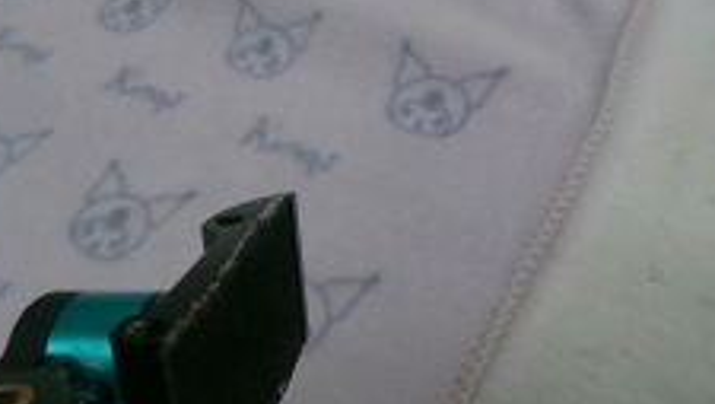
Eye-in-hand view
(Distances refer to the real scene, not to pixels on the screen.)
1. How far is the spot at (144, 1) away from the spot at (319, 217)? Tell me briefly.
Estimated: 0.109m.
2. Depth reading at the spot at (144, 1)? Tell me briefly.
Roughly 0.228m from the viewpoint.
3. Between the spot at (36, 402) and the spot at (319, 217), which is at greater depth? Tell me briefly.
The spot at (319, 217) is deeper.
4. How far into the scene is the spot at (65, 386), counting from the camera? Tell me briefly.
Estimated at 0.072m.
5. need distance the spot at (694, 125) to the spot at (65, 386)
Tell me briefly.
I get 0.132m.
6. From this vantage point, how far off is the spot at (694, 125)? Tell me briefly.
Roughly 0.146m from the viewpoint.
